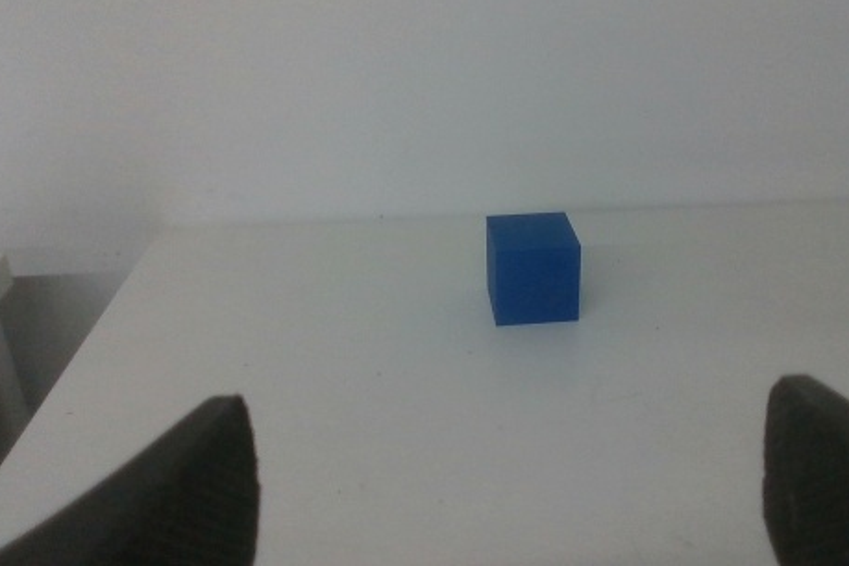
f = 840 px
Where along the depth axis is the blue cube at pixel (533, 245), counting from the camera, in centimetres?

48.7

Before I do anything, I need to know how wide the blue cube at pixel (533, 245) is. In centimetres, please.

5.5

